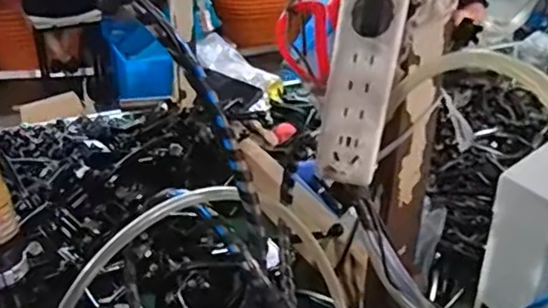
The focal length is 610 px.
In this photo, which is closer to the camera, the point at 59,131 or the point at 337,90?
the point at 337,90

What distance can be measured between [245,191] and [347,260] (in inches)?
9.65

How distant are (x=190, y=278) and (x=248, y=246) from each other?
20.7cm

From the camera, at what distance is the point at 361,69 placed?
1.630ft

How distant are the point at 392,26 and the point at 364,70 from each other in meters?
0.04

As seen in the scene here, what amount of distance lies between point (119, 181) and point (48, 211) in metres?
0.13

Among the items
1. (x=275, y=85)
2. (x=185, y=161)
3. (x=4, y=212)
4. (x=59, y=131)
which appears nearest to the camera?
(x=4, y=212)

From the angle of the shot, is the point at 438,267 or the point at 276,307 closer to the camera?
the point at 276,307

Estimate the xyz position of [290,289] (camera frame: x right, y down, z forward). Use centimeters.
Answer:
(1.8, 15.3, 68.9)

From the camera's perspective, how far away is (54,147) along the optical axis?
1.12 m

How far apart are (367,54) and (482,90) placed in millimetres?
866

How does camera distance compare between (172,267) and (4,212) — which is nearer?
(4,212)

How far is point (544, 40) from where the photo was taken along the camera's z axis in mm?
1606

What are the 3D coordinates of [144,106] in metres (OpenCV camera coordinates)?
(-0.293, -0.106, 1.363)

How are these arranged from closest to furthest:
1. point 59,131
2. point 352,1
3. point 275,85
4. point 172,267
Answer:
point 352,1 → point 172,267 → point 59,131 → point 275,85

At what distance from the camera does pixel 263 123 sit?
3.676ft

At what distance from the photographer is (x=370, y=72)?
496 mm

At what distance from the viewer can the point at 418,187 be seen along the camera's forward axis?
0.58 meters

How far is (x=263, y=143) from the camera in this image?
111.9 centimetres

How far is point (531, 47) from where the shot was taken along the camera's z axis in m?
1.60

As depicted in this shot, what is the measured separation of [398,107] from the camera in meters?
0.53

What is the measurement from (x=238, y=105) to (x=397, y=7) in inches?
26.28

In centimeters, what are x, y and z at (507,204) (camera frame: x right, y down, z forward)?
(22.3, 5.1, 62.8)
